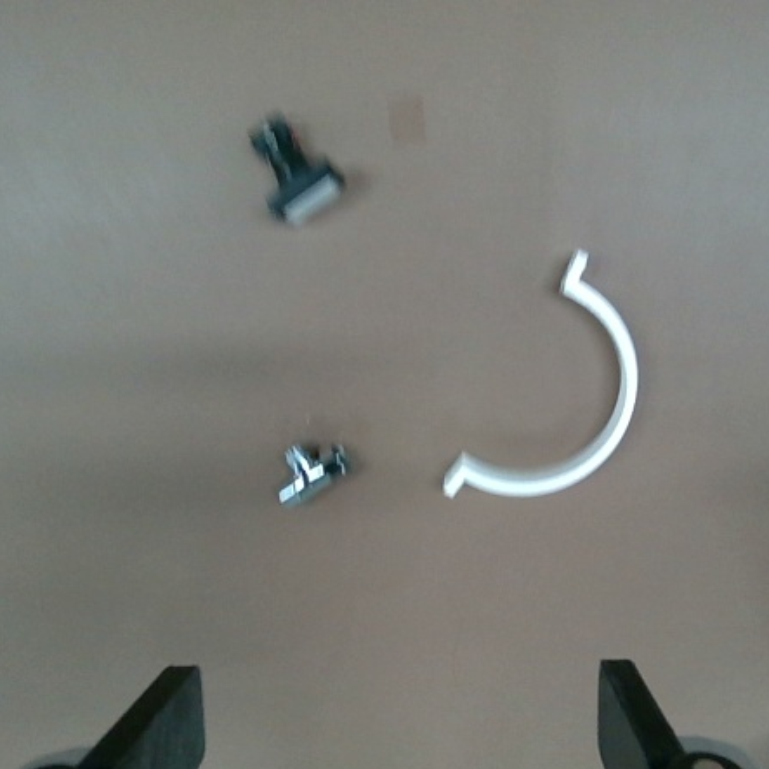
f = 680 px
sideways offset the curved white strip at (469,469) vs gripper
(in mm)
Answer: It's 27 millimeters to the right.
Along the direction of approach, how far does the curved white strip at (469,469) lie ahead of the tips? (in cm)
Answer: Estimated 34.3 centimeters.
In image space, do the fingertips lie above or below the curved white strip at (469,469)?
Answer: In the photo, the fingertips are below the curved white strip at (469,469).
